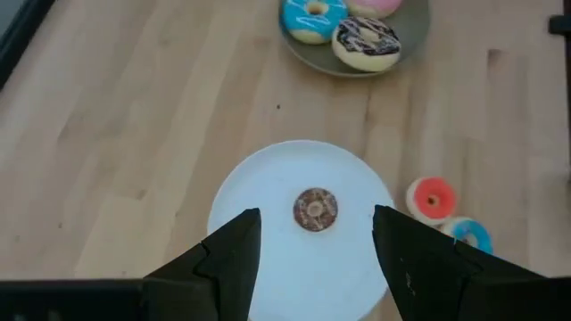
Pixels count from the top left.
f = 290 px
Would point (x=391, y=35) be farther from the viewpoint than point (x=371, y=285)? Reply YES or NO.
YES
How far is the white plate at (x=260, y=179) from where the picture was taken? Give it in cm.
33 cm, roughly.
Which of these two is further from the camera: the tiny brown donut at (x=314, y=209), point (x=317, y=93)?
Point (x=317, y=93) sits farther back.
I'd like the distance from the camera to point (x=478, y=142). Give it in cm.
33 cm from the camera.
Let me know the depth of point (x=115, y=136). Give it in cm.
The camera is 36 cm from point (x=115, y=136).
